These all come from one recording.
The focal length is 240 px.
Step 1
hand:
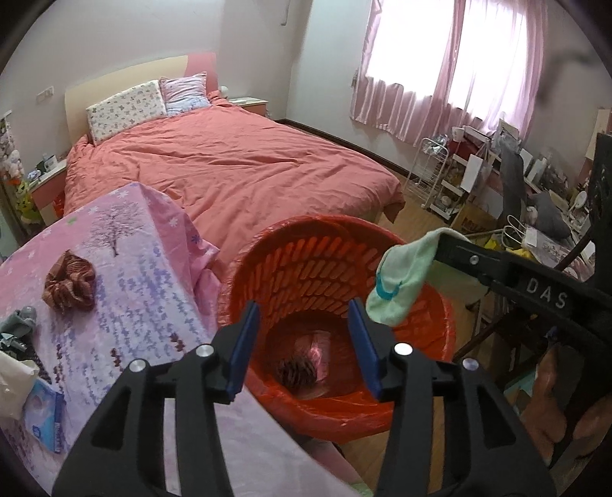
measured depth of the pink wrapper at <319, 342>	419 mm
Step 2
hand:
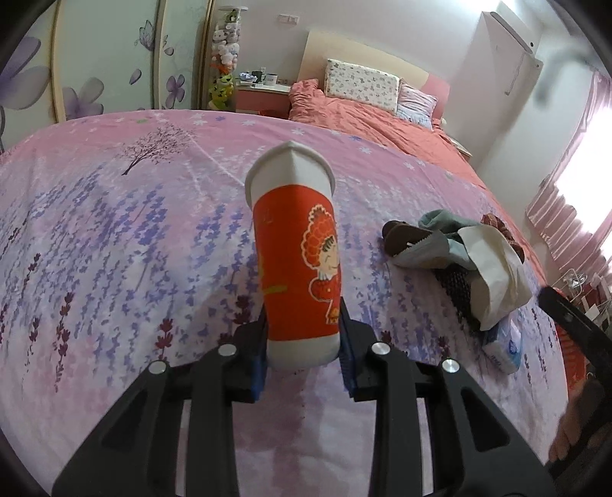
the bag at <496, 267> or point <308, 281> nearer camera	Point <308, 281>
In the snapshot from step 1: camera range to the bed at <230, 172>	866 mm
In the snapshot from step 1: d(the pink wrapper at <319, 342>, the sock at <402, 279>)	310 mm
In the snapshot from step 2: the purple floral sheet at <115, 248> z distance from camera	133 mm
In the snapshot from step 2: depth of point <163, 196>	177 mm
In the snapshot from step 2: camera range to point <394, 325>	149 mm
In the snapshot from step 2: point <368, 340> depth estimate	86 mm
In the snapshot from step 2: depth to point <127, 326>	104 mm
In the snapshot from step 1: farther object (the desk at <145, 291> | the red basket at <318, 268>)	The red basket
